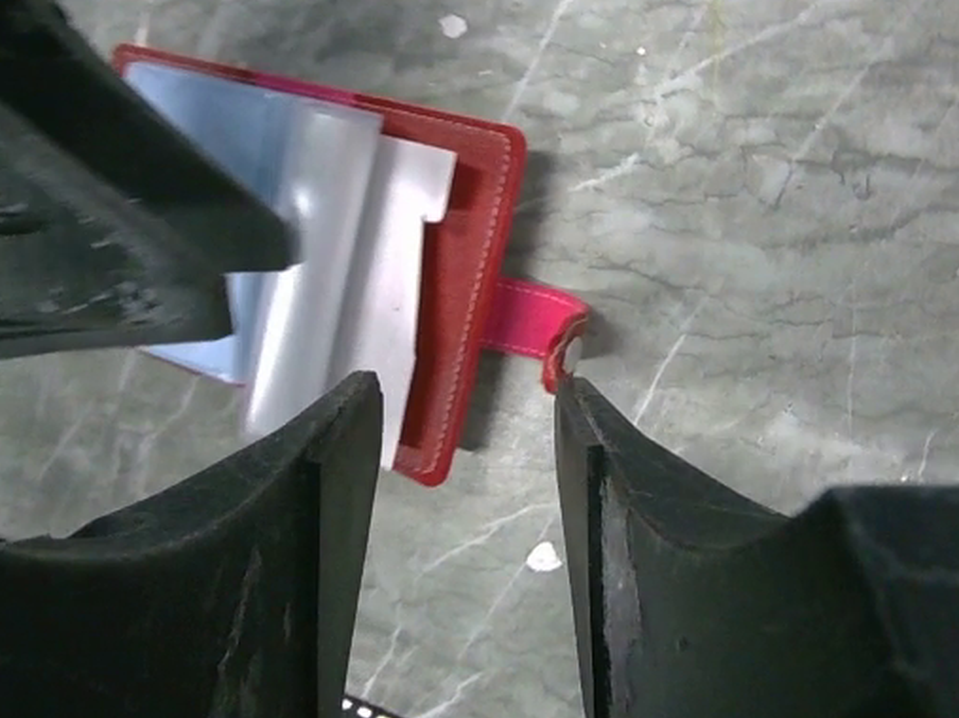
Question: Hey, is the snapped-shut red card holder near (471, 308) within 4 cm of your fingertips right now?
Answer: Nope.

